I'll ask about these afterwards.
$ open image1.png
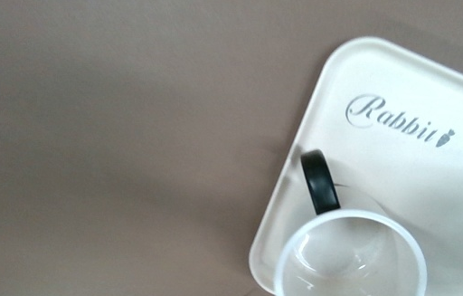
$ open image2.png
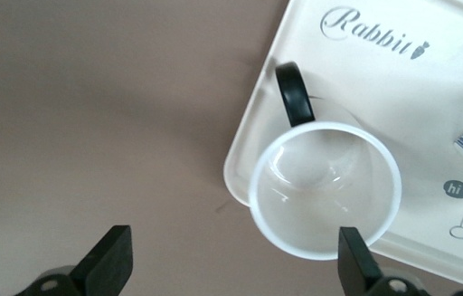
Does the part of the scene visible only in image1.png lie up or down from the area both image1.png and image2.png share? up
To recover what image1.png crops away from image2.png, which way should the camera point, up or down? down
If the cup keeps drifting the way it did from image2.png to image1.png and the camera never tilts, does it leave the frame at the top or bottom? bottom
